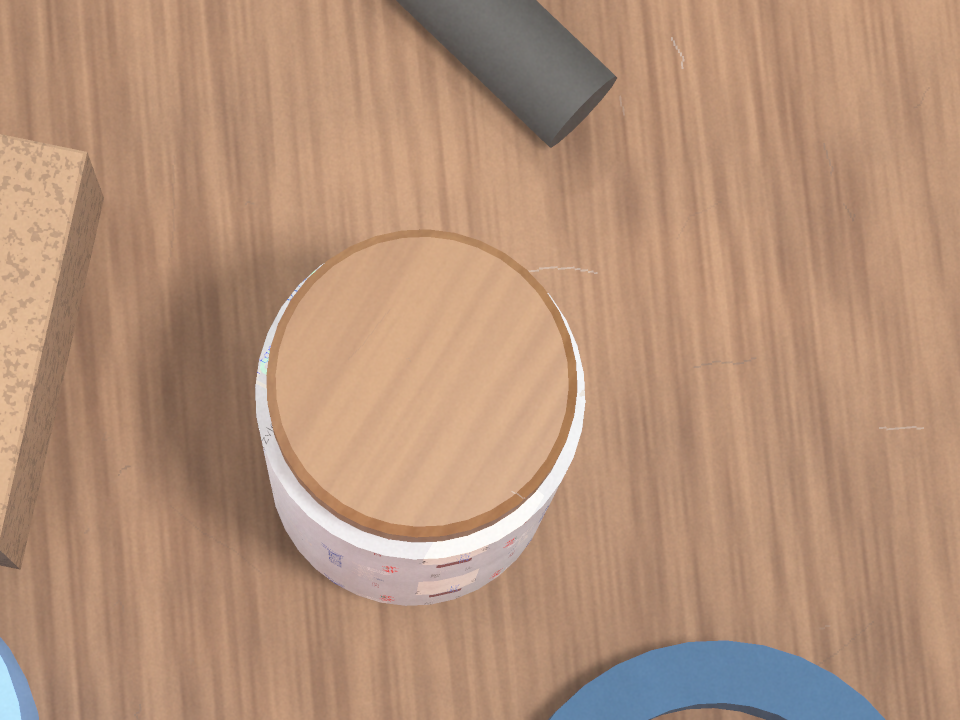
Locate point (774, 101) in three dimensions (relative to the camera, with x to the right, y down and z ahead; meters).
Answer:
(0.076, -0.066, 0.852)

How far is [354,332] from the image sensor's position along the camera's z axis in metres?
0.692

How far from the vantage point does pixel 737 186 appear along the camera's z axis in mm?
848

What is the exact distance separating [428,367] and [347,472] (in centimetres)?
2.8

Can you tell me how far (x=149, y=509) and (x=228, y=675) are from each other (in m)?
0.046

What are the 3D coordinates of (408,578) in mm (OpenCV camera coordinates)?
(-16, 49, 749)

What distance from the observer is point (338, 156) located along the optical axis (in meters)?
0.845

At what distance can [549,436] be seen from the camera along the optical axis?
0.690 m

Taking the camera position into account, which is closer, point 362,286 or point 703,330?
point 362,286

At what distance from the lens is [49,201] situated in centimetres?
78.4

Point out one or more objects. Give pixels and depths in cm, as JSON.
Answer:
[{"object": "jar", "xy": [417, 414], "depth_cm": 69.0}]

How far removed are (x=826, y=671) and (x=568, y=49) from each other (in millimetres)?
167

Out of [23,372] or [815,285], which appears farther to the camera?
[815,285]

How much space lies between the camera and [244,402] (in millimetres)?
834

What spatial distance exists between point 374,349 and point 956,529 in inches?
8.17

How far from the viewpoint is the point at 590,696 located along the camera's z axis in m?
0.802

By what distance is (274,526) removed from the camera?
830 millimetres
